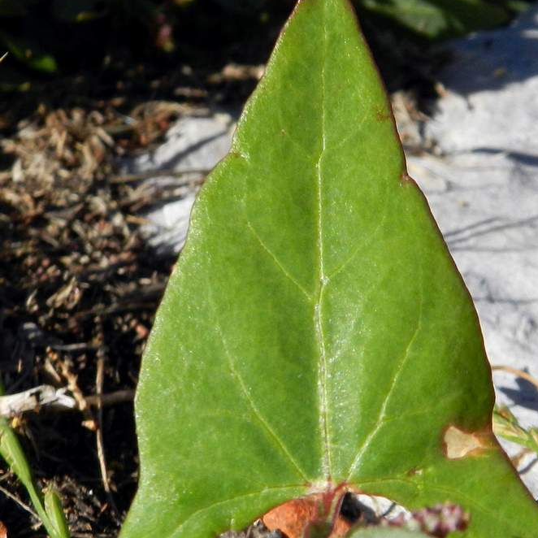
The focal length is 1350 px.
**Question:** What size is the leaf midrib along its longest edge in millimetres? Return JSON.
**Answer:** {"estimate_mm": 46}

**Question:** Sanity check: how long is the leaf vein near column 387, row 399 really in millimetres? Return JSON.
**Answer:** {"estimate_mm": 19}

**Question:** How far off is the leaf midrib near column 323, row 279 from the leaf vein near column 387, row 399 in millimetres? Return JSON.
**Answer:** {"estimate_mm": 13}

